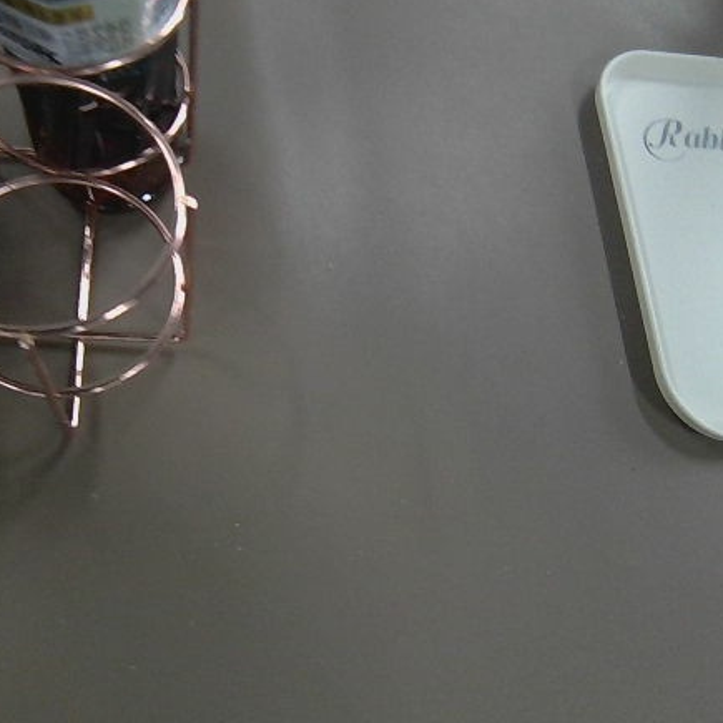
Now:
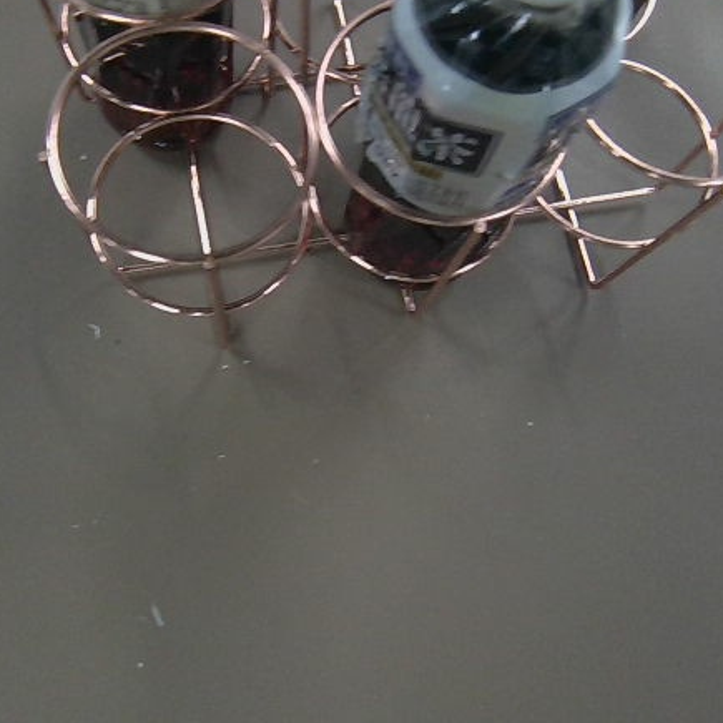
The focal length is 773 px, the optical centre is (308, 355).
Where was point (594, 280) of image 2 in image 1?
[75, 425]
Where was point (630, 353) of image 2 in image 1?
[96, 519]
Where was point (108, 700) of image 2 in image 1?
out of view
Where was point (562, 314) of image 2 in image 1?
[31, 459]
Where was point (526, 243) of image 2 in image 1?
[19, 370]
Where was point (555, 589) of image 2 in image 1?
out of view
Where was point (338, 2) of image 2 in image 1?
out of view
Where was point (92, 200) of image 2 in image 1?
out of view
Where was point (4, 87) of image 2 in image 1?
out of view
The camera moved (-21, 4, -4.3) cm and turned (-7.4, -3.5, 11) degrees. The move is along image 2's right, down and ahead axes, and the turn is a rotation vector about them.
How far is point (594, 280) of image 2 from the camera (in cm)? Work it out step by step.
Same point in image 1: (75, 425)
Lens distortion: small
Without the rotation = (75, 425) rotated by (7.4, 3.5, -11) degrees = (134, 363)
Disparity in x = 134 - 594 = -460 px
Pixels from centre = 134 - 308 = -174 px
Depth = (focal length · move right - pixels from centre · move ahead) / disparity = (773 · (-21) - (-174) · (-4.3)) / (-460) = (-16233 - 748.2) / (-460) = -16981.2 / (-460) = 36.9 cm
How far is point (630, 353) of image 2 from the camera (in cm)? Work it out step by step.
Same point in image 1: (96, 519)
Lens distortion: small
Without the rotation = (96, 519) rotated by (7.4, 3.5, -11) degrees = (174, 447)
Disparity in x = 174 - 630 = -456 px
Pixels from centre = 174 - 308 = -134 px
Depth = (focal length · move right - pixels from centre · move ahead) / disparity = (773 · (-21) - (-134) · (-4.3)) / (-456) = (-16233 - 576.2) / (-456) = -16809.2 / (-456) = 36.9 cm
